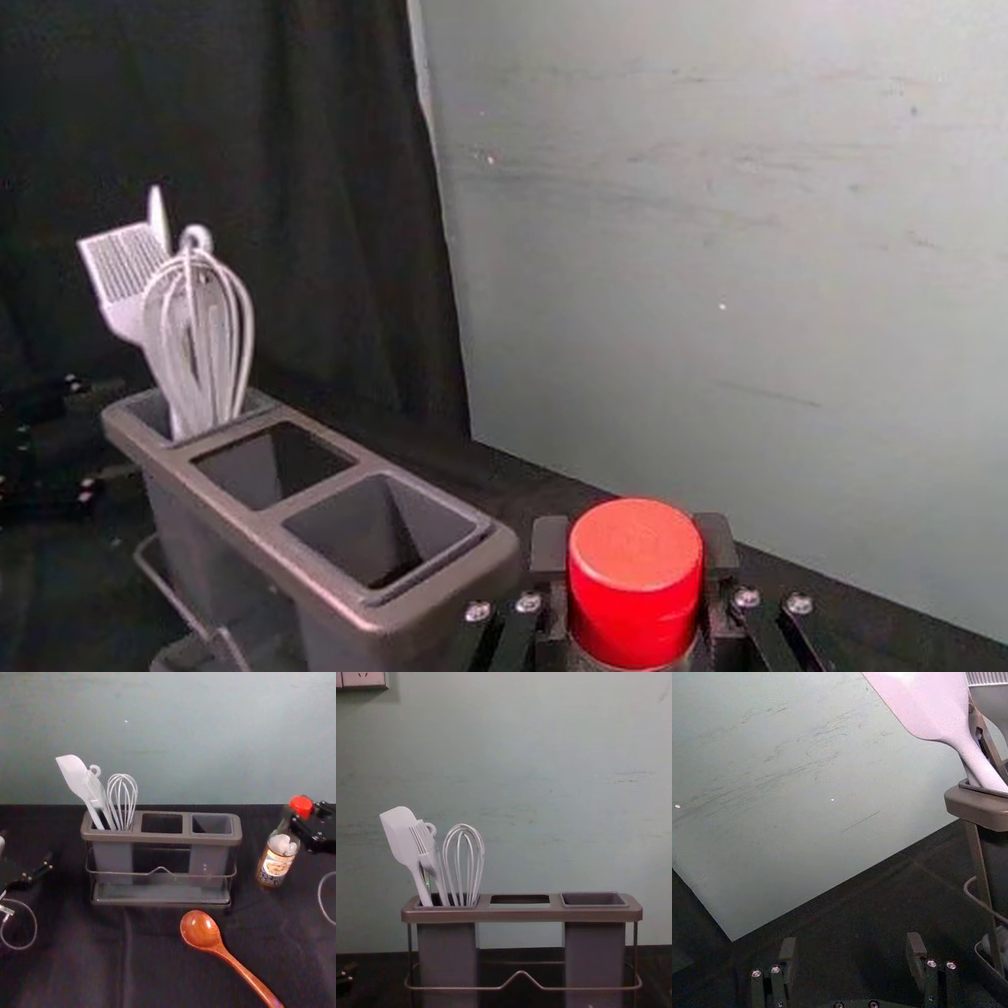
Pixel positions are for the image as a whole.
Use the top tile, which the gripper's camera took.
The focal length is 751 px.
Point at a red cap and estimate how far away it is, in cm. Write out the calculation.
Position in the image: (635, 581)
Edge pixels: (567, 585), (702, 585)
Size in pixels = 702 - 567 = 135 px
Actual size ≈ 2.4 cm
Depth = focal length * actual size / size in pixels = 751 * 2.4 / 135 = 13.4 cm
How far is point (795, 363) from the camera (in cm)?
76.8
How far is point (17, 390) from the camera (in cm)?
46.1
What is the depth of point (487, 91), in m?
0.925
